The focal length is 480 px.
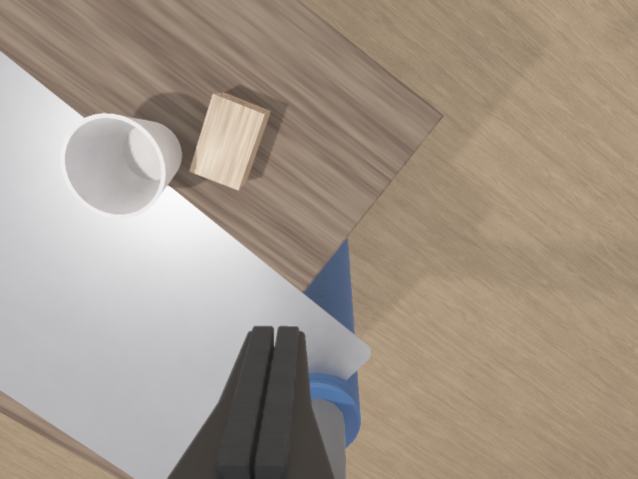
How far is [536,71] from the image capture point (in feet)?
3.75

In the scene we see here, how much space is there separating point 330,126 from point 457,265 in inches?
38.45

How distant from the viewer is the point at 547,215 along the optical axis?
4.103 ft

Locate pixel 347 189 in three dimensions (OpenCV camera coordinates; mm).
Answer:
(25, -45, 429)

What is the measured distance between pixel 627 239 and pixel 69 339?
131.7cm

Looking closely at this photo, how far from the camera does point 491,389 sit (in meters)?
1.42

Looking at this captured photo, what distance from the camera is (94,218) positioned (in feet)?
1.46

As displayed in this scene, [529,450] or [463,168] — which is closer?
[463,168]

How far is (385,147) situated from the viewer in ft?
1.37

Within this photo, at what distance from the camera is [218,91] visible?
1.334 ft

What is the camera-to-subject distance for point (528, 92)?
115.8cm

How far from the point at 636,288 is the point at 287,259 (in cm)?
123.8

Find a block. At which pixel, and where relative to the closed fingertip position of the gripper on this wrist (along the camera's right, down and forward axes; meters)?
[229, 140], offset (-0.060, -0.109, 0.264)

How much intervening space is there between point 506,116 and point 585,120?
190mm

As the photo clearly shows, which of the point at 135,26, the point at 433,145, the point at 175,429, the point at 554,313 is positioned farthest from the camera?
the point at 554,313

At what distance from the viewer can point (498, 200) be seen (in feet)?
4.08

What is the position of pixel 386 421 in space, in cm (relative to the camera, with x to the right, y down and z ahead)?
(20.5, 55.4, 147.0)
